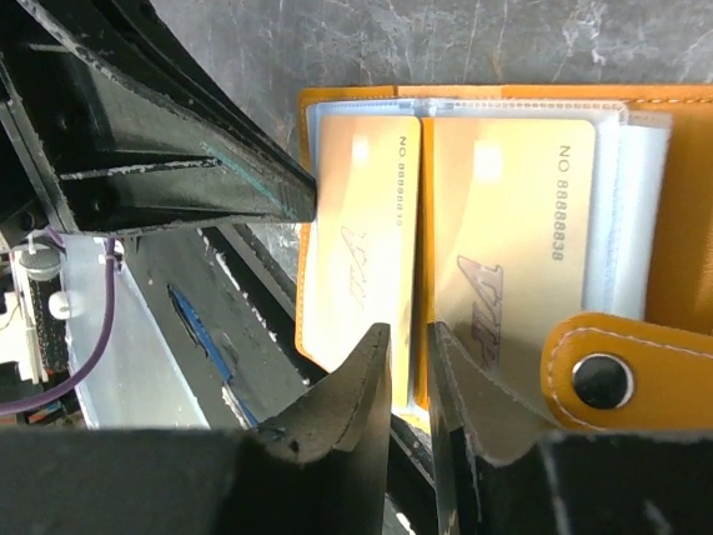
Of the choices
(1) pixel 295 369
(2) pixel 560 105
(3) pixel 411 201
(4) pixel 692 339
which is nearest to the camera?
(4) pixel 692 339

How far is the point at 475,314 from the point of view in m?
0.134

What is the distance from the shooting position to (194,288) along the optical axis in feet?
1.122

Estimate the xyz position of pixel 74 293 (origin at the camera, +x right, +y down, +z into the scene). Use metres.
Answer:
(-0.372, 0.034, 0.759)

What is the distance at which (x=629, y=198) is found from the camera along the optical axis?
9.6 cm

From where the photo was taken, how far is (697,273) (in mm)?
94

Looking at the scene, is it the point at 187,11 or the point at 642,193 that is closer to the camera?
the point at 642,193

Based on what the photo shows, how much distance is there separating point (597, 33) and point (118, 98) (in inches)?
5.48

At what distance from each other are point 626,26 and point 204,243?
0.261 meters

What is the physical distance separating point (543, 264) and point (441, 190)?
37 mm

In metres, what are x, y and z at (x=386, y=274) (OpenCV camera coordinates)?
(0.009, 0.002, 0.161)

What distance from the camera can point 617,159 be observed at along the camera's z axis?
98mm

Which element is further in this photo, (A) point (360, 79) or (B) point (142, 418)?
(B) point (142, 418)

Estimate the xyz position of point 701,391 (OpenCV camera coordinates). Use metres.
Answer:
(0.056, 0.020, 0.082)

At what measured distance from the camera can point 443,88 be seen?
0.469 feet

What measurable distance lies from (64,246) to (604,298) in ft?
2.612

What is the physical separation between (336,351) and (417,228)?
62mm

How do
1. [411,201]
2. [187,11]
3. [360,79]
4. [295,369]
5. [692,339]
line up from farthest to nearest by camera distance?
[187,11]
[295,369]
[360,79]
[411,201]
[692,339]

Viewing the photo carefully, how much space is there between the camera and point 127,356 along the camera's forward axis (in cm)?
52.7

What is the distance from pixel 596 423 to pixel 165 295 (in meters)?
0.343

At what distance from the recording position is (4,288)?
1386 mm

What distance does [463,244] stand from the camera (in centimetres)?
13.5

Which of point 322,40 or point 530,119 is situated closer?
point 530,119
